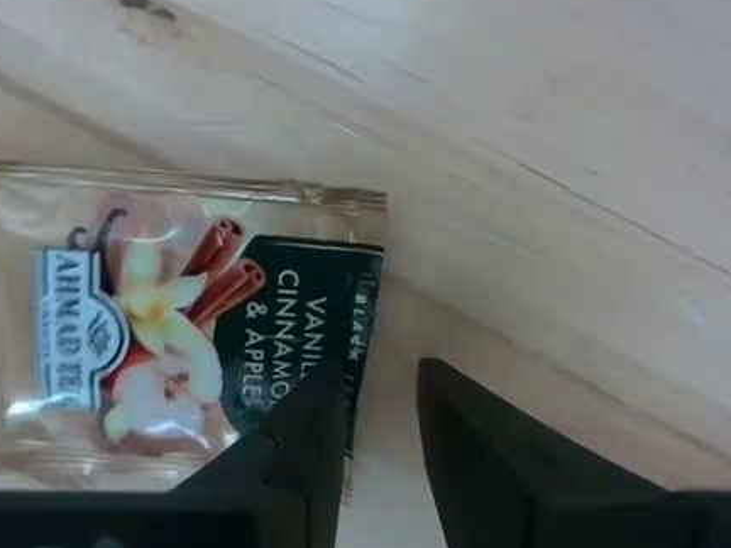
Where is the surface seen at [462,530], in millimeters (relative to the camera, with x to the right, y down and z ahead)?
(14, 38, 82)

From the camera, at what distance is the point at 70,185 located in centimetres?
10.2

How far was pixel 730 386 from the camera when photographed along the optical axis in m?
0.112

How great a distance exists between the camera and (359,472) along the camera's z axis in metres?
0.117

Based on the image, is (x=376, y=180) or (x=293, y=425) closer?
(x=293, y=425)

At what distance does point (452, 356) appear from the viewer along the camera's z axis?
4.39 inches

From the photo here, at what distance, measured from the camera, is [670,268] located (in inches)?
4.24

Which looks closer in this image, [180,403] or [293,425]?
[293,425]

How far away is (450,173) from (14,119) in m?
0.085

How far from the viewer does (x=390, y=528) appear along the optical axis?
0.119 metres

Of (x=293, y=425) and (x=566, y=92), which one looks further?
(x=566, y=92)

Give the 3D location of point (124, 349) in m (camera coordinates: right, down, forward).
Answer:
(-0.047, 0.015, 0.104)

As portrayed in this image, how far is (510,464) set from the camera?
0.066 metres

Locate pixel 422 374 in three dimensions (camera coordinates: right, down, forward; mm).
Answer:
(10, 19, 102)

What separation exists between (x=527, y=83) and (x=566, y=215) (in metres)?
0.025

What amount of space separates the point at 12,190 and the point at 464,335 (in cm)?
9.3

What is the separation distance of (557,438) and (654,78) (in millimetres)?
68

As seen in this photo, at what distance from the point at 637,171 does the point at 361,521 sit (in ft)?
0.295

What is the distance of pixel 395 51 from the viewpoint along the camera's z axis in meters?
0.100

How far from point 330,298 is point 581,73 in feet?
0.199

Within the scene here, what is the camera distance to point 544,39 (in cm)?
10.0
